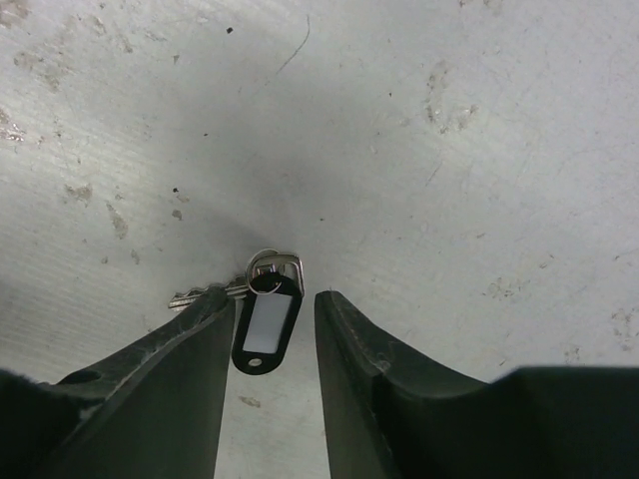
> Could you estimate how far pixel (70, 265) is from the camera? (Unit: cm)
14.8
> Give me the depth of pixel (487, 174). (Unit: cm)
17.2
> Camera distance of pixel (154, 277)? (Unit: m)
0.158
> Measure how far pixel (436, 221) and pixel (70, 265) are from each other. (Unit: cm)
13.9
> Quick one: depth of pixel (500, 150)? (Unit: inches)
6.7
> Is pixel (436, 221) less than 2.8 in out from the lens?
no
